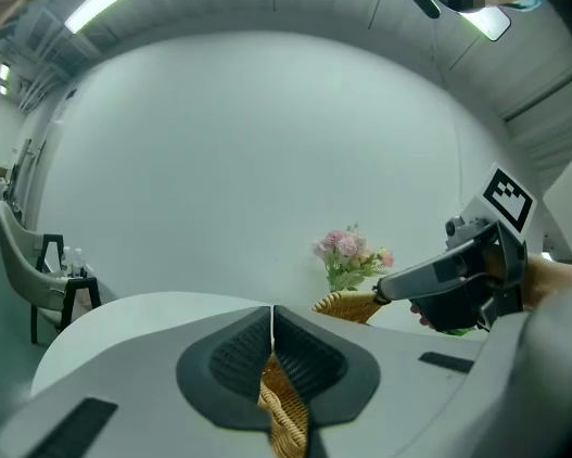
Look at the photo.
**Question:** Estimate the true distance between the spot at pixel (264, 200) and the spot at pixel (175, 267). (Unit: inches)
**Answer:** 18.0 inches

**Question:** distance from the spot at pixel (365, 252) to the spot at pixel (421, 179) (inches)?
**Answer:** 21.0 inches

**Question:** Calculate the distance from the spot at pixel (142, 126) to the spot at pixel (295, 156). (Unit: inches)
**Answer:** 33.6 inches

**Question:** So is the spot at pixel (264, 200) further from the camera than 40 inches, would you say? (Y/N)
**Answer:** N

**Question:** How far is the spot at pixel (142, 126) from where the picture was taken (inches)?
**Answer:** 24.1 inches

